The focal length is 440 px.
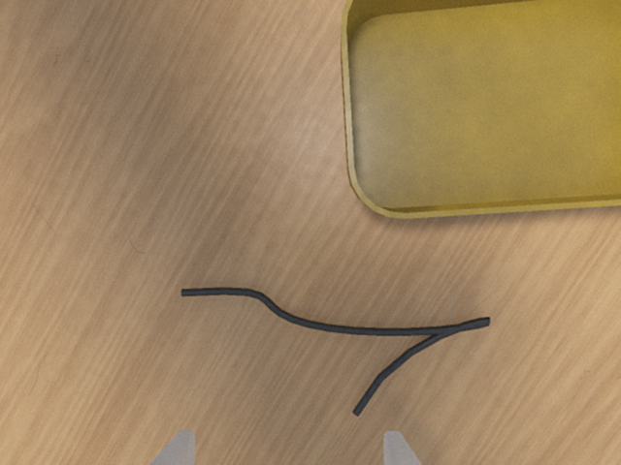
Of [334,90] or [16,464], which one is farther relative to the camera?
[16,464]

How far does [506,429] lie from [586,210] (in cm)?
14.4

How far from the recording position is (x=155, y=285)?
11.21 inches

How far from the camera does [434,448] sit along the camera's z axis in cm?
28.3

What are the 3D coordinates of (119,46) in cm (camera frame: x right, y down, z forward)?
(-11.7, -11.4, 27.1)

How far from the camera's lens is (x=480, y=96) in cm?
25.6

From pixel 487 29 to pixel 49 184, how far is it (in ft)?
0.929

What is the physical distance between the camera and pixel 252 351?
0.934 ft

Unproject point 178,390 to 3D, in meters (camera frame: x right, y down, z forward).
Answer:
(-0.087, 0.104, 0.291)

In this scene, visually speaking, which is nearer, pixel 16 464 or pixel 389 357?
pixel 389 357

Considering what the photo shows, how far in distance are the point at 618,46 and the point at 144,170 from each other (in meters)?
0.287

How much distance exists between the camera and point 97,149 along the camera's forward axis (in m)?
0.278

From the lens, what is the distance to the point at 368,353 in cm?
28.0

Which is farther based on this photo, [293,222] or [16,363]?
[16,363]

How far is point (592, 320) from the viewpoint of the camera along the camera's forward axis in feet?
0.879

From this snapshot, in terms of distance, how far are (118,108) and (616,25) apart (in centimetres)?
29.4

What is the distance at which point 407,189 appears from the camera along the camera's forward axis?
0.868 ft

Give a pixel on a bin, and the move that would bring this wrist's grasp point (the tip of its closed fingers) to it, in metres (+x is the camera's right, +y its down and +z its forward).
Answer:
(481, 105), offset (0.107, -0.155, 0.089)
